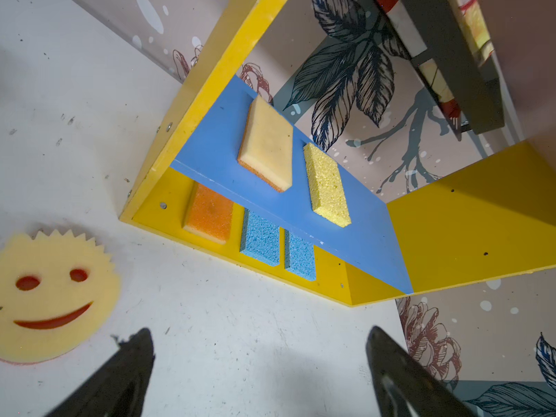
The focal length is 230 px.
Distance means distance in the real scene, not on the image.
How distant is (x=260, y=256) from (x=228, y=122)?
21.0 cm

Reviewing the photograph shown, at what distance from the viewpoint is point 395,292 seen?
1.648 feet

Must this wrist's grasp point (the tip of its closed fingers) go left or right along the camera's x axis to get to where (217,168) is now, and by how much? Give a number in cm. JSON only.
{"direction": "left", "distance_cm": 5.6}

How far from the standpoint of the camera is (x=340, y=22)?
0.444 metres

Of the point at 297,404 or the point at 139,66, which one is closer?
the point at 297,404

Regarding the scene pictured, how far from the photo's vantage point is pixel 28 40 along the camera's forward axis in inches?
11.19

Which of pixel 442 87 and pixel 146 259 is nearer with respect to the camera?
pixel 146 259

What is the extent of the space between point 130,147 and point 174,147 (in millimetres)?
194

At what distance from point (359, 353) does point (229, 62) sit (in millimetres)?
571

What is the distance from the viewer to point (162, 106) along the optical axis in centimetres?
40.5

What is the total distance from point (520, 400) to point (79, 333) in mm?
842

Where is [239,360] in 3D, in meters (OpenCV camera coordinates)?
(-0.054, 0.197, 0.327)

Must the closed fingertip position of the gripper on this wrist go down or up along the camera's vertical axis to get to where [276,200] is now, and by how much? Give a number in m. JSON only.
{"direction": "up", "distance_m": 0.058}

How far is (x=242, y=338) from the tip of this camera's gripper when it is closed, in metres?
0.282

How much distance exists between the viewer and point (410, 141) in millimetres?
646

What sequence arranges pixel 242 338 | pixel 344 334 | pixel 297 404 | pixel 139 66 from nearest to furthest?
pixel 242 338, pixel 297 404, pixel 139 66, pixel 344 334

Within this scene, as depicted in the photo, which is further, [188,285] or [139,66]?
[139,66]

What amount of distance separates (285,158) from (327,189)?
0.095m

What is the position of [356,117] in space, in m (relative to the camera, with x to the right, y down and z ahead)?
(0.191, -0.211, 0.594)

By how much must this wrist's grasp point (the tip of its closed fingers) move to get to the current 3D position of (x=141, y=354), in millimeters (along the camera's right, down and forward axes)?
(-41, 1, -13)

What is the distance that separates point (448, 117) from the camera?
411mm

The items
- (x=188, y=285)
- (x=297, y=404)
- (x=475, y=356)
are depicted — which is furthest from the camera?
(x=475, y=356)

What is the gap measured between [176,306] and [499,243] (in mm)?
512

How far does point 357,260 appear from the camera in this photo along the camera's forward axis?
0.372 meters

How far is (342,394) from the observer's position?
1.440 ft

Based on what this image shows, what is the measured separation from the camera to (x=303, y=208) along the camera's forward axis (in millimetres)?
324

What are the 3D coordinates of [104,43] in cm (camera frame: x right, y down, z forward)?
(-29.5, -26.1, 36.8)
